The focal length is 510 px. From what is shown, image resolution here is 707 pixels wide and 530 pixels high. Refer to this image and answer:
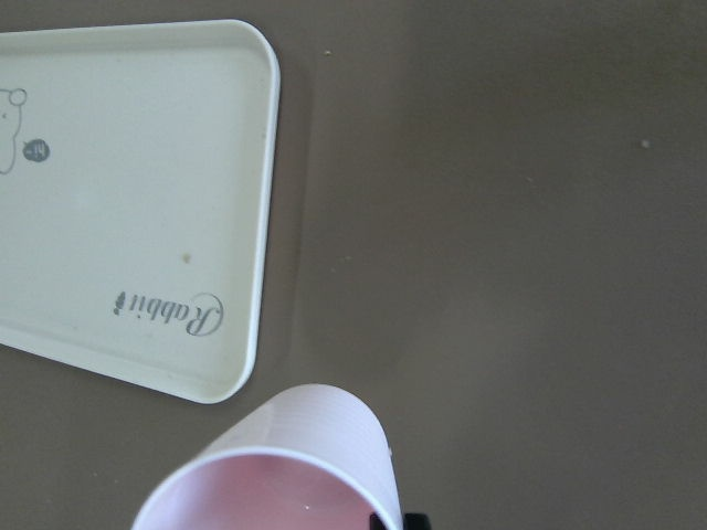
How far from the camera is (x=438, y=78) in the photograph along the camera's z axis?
25.6 centimetres

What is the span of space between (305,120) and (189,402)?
189 mm

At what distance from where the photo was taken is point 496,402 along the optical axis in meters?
0.251

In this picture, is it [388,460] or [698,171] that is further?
[698,171]

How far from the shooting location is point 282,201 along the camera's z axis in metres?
0.294

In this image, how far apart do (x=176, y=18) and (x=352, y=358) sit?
236 millimetres

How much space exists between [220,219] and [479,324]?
0.541 ft

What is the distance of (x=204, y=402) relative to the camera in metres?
0.314

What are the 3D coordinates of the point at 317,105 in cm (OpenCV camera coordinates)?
(-2.0, -8.8, 28.3)

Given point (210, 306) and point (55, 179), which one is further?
point (55, 179)

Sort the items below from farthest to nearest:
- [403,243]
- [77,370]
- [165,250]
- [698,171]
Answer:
1. [77,370]
2. [165,250]
3. [403,243]
4. [698,171]

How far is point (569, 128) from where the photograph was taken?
23.4 centimetres

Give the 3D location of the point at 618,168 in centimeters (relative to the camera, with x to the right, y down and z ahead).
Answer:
(11.8, -4.2, 22.7)

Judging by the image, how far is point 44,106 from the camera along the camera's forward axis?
1.195ft

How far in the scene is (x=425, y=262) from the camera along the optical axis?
0.262 m

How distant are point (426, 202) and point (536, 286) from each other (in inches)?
2.65

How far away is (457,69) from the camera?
252 mm

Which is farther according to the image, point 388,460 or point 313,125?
point 313,125

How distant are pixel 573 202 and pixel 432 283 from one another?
7.7 cm

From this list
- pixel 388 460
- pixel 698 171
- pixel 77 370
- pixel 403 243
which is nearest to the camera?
pixel 388 460

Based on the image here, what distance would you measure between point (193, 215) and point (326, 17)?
0.141 metres

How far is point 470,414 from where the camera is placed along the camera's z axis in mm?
256

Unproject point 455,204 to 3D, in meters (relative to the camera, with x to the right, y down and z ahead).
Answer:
(0.051, -0.029, 0.255)
